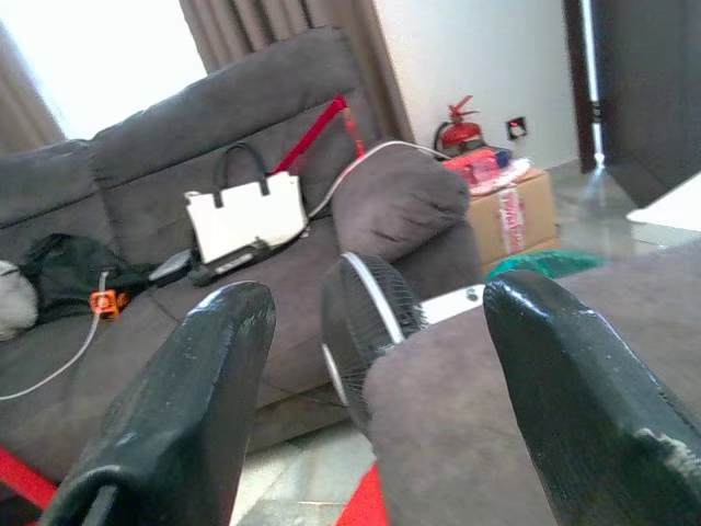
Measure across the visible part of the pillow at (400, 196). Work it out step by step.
True size ≈ 25.6 cm
Endpoints: (338, 234), (447, 169)
Size in the image = √((447 - 338)² + (234 - 169)²) = 127 px
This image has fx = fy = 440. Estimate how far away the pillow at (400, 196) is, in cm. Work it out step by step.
Depth = focal length × true size / size in the image = 440 × 25.6 / 127 = 88.7 cm
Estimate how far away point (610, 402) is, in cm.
6.1
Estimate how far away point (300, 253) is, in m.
1.044
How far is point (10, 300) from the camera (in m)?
1.177
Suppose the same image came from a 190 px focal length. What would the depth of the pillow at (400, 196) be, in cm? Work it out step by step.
Depth = focal length × true size / size in the image = 190 × 25.6 / 127 = 38.3 cm
